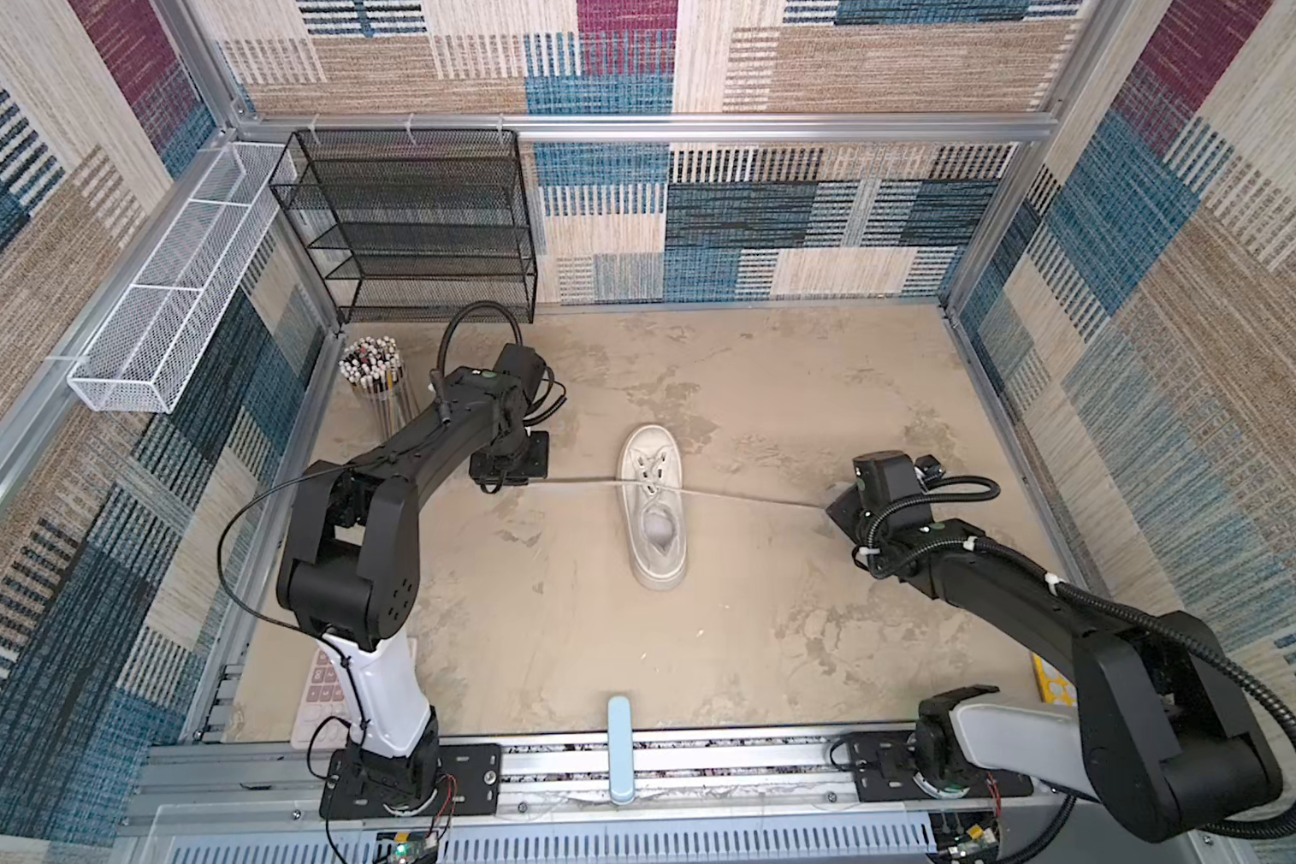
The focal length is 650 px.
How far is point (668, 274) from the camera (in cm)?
121.3
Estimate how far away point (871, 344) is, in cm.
118.1
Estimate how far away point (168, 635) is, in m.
0.808
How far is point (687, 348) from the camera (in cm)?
116.4
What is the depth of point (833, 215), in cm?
112.4
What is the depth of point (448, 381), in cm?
68.4
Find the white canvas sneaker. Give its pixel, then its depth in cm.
(653, 488), 91.0 cm
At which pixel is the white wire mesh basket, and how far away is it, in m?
(156, 329), 0.741 m
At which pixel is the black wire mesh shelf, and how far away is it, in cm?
(411, 221), 111.4 cm
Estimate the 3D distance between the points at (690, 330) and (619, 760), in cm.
70.2
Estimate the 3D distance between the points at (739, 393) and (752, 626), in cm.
39.7
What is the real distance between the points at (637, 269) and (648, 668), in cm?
68.3
